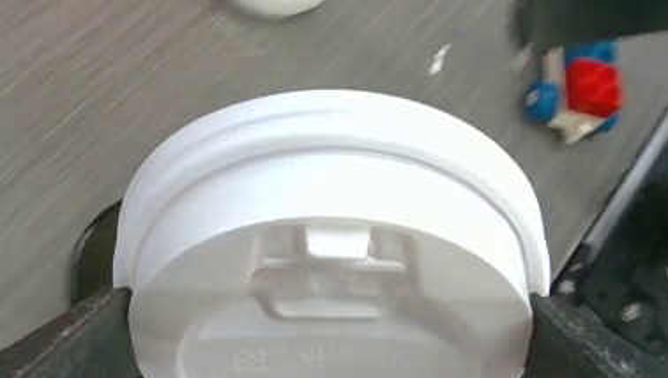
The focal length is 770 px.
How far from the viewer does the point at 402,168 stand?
0.399ft

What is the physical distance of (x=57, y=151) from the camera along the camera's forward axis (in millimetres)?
427

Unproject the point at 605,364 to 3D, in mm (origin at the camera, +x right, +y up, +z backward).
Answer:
(36, -24, -101)

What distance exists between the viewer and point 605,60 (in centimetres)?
52.0

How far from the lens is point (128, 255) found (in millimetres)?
134

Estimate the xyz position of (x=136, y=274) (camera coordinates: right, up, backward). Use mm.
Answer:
(-34, -15, -131)

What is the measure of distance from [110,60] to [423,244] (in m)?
0.380

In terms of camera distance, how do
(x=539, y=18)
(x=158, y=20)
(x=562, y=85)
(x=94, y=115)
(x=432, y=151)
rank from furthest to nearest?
1. (x=562, y=85)
2. (x=158, y=20)
3. (x=94, y=115)
4. (x=539, y=18)
5. (x=432, y=151)

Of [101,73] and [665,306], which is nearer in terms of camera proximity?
[101,73]

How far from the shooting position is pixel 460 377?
0.140 metres

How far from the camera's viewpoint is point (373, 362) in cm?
13.7

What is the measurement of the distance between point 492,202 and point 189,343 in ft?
0.191

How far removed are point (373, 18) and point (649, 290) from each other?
26.0 cm

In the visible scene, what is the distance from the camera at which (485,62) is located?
0.548 meters

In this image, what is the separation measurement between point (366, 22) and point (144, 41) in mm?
153

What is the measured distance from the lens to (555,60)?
0.538 m

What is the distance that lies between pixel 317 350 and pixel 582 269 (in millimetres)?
403

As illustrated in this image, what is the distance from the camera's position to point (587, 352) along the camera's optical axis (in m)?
0.106

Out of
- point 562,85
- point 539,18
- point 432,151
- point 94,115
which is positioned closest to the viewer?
point 432,151

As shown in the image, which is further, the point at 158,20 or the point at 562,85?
the point at 562,85

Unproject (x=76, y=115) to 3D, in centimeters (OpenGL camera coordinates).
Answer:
(-14.7, 4.2, -43.9)

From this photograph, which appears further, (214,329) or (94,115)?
(94,115)
